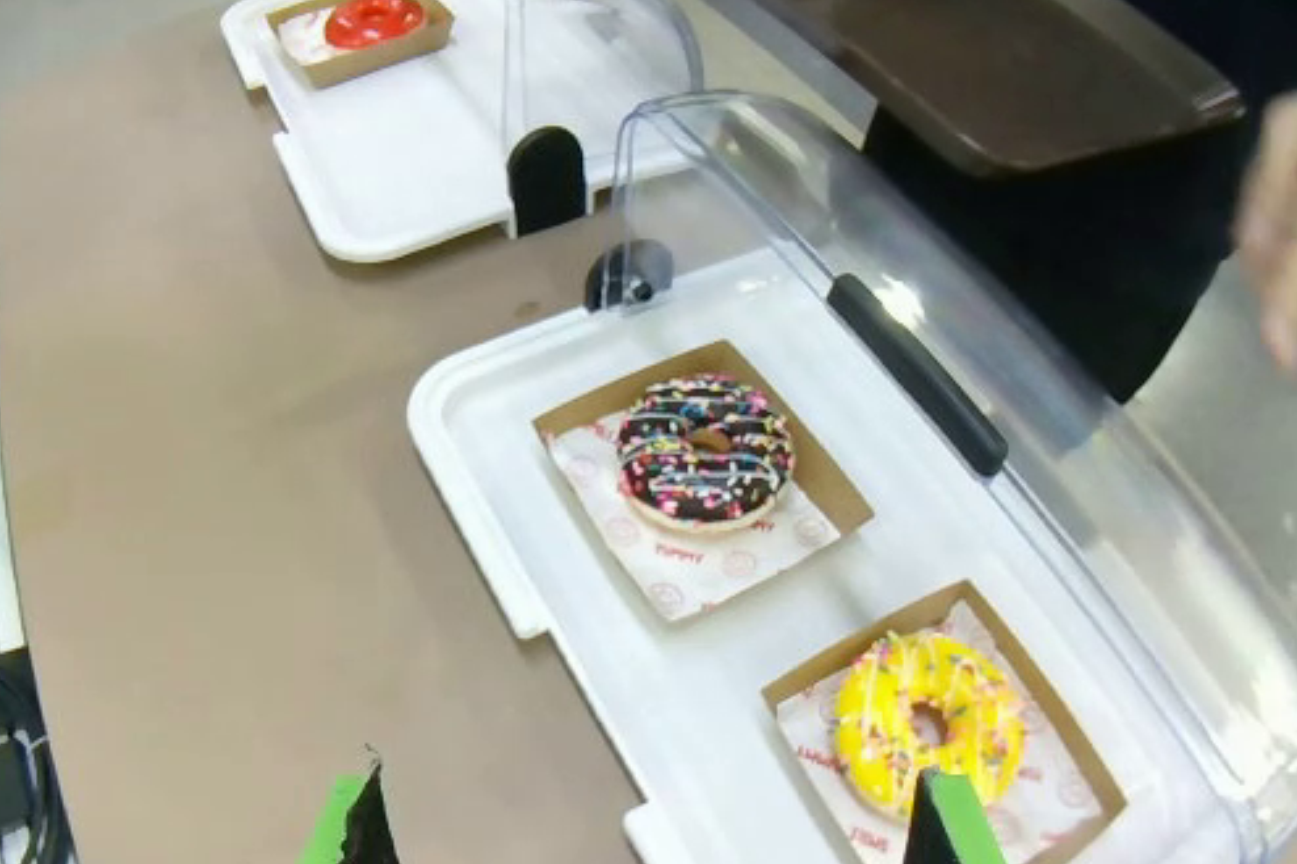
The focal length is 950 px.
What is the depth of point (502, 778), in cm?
43.8
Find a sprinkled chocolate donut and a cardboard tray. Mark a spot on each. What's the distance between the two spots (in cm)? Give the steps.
Sprinkled chocolate donut: pixel (702, 445), depth ≈ 49.2 cm
Cardboard tray: pixel (930, 610), depth ≈ 45.9 cm
Gap in the image plane ≈ 14.1 cm
Depth gap = 49.2 - 45.9 = 3.3 cm
Straight-line distance = sqrt(gap in the image plane^2 + depth gap^2) = sqrt(14.1^2 + 3.3^2) = 14.5 cm
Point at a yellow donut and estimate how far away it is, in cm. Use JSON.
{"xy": [930, 670], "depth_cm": 43.0}
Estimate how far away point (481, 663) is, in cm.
46.8
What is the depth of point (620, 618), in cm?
47.3
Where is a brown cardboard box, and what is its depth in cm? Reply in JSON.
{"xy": [429, 38], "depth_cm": 73.1}
